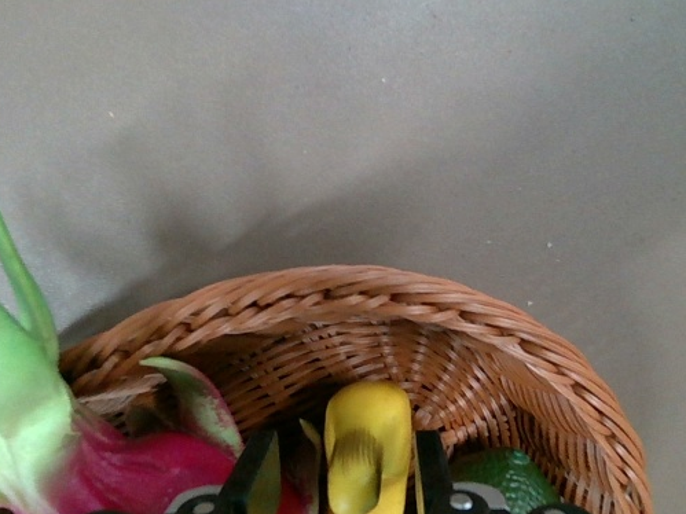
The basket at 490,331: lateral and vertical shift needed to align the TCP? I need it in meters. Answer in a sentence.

Move the gripper 0.048 metres right and 0.035 metres up.

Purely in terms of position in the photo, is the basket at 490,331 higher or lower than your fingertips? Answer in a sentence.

The basket at 490,331 is higher in the photo.

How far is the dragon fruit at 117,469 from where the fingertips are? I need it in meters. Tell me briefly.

0.073 metres in a straight line.

